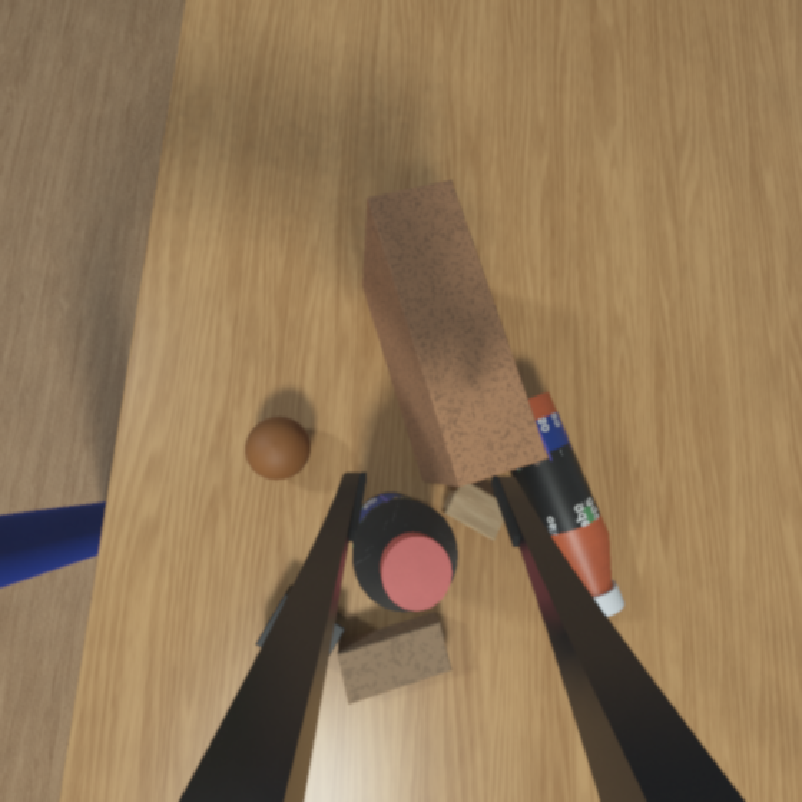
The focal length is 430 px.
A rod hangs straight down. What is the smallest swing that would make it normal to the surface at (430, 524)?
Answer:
approx. 60 deg
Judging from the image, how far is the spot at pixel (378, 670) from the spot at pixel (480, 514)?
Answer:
approx. 5in
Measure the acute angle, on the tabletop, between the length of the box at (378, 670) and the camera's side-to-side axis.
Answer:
approx. 14 deg
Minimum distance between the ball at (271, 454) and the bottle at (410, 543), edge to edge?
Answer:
approx. 2in
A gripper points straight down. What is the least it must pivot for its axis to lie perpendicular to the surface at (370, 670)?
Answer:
approx. 0 deg
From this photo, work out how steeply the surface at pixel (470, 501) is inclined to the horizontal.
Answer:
approx. 0 deg
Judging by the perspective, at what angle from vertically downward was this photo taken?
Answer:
approx. 11 deg
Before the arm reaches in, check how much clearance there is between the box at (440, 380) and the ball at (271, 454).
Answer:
approx. 3in
